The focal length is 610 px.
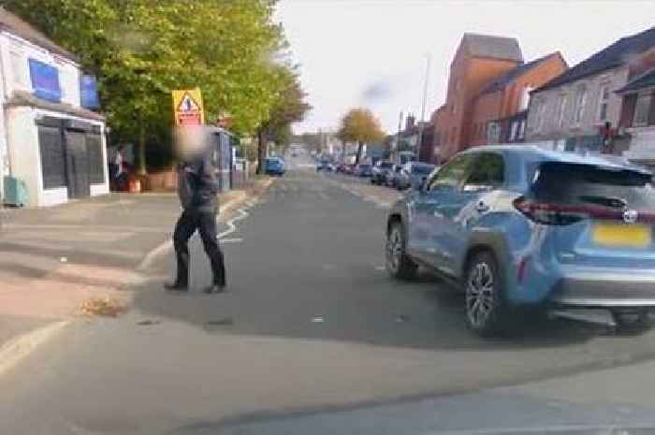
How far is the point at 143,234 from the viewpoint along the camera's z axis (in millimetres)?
11398

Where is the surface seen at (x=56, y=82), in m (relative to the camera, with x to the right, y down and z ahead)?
(-8.32, -4.14, 18.84)

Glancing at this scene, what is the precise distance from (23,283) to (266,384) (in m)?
4.17

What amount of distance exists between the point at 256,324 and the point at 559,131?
3242cm

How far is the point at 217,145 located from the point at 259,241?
383 inches

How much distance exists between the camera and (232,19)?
2233 centimetres

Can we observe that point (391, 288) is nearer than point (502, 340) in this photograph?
No

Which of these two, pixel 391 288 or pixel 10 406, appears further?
pixel 391 288

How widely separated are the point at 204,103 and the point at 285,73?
10.3 meters

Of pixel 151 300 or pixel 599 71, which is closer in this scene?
pixel 151 300

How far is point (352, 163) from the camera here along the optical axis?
78250 mm

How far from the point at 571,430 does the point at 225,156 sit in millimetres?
22142

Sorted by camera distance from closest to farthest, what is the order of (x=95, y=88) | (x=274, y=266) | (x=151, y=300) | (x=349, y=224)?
(x=151, y=300), (x=274, y=266), (x=349, y=224), (x=95, y=88)

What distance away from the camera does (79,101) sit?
68.3 feet

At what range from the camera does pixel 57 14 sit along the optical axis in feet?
70.4

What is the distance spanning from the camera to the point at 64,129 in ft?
59.6

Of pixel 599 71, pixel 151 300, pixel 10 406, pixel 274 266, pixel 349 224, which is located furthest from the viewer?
pixel 599 71

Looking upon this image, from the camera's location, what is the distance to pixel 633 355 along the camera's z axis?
5238 mm

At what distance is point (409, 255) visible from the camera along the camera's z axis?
25.1ft

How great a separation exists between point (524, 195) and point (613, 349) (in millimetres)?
1571

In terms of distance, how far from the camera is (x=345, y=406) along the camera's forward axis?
3957 millimetres

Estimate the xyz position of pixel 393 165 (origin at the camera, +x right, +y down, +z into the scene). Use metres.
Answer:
(4.69, -3.73, 43.62)

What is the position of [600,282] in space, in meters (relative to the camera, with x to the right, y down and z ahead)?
(2.24, 0.53, 5.03)
